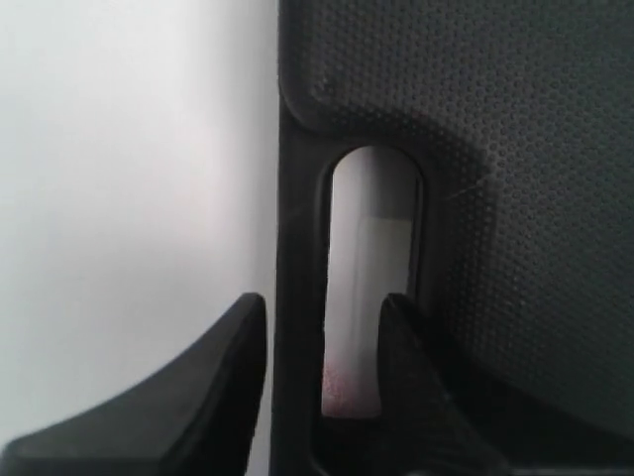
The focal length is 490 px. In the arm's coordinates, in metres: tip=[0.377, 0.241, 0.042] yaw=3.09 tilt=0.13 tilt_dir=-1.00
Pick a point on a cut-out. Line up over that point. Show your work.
Cut-out: at (371, 249)
Going straight down, the gripper lands at: (323, 343)
Error right in the image ≈ 0.013 m
Error up in the image ≈ 0.011 m
Image right, in the arm's axes = (cos(yaw), sin(yaw)) = (cos(3.09), sin(3.09)) = (-0.999, 0.052)
Image up, in the arm's axes = (-sin(yaw), cos(yaw)) = (-0.052, -0.999)
Move = error right × image right + error up × image up = 0.013 × (-0.999, 0.052) + 0.011 × (-0.052, -0.999) = (-0.014, -0.010) m
Target = tip + move = (0.377, 0.241) + (-0.014, -0.010) = (0.363, 0.231) m
Distance to move = √((-0.014)² + (-0.010)²) = 0.017 m
Lined up already (within 0.02 m)? 0.017 < 0.02, so yes
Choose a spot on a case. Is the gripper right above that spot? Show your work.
Case: at (525, 130)
Going straight down, the gripper lands at: (323, 343)
Error right in the image ≈ 0.040 m
Error up in the image ≈ 0.055 m
Image right, in the arm's axes = (cos(yaw), sin(yaw)) = (cos(3.09), sin(3.09)) = (-0.999, 0.052)
Image up, in the arm's axes = (-sin(yaw), cos(yaw)) = (-0.052, -0.999)
Move = error right × image right + error up × image up = 0.040 × (-0.999, 0.052) + 0.055 × (-0.052, -0.999) = (-0.043, -0.053) m
Target = tip + move = (0.377, 0.241) + (-0.043, -0.053) = (0.334, 0.188) m
Distance to move = √((-0.043)² + (-0.053)²) = 0.068 m
Lined up (within 0.02 m)? 0.068 ≥ 0.02, so no
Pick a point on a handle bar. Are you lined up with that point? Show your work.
Handle bar: at (299, 258)
Going straight down, the gripper lands at: (323, 343)
Error right in the image ≈ -0.007 m
Error up in the image ≈ 0.023 m
Image right, in the arm's axes = (cos(yaw), sin(yaw)) = (cos(3.09), sin(3.09)) = (-0.999, 0.052)
Image up, in the arm's axes = (-sin(yaw), cos(yaw)) = (-0.052, -0.999)
Move = error right × image right + error up × image up = -0.007 × (-0.999, 0.052) + 0.023 × (-0.052, -0.999) = (0.006, -0.023) m
Target = tip + move = (0.377, 0.241) + (0.006, -0.023) = (0.383, 0.218) m
Distance to move = √(0.006² + (-0.023)²) = 0.024 m
Lined up (within 0.02 m)? 0.024 ≥ 0.02, so no
